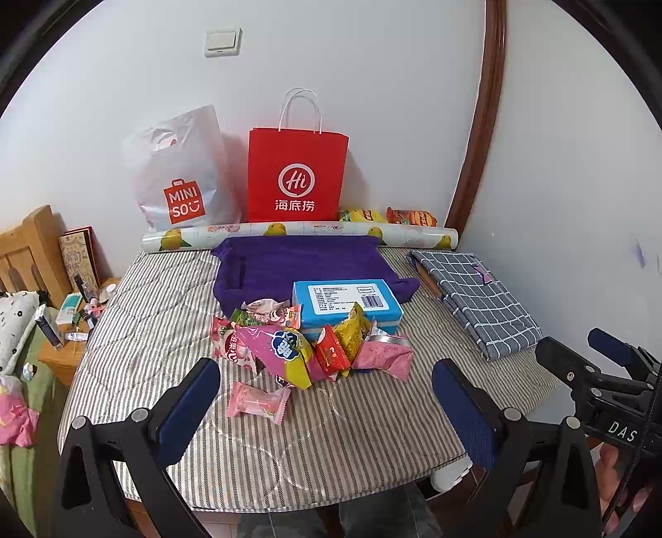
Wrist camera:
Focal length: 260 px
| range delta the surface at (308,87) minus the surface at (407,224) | -24 cm. |
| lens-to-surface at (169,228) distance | 50 cm. |
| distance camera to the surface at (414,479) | 23 cm. |
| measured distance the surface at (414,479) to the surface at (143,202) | 73 cm. |
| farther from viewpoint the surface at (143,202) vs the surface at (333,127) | The surface at (333,127). |
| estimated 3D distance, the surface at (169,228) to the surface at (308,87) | 49 cm. |
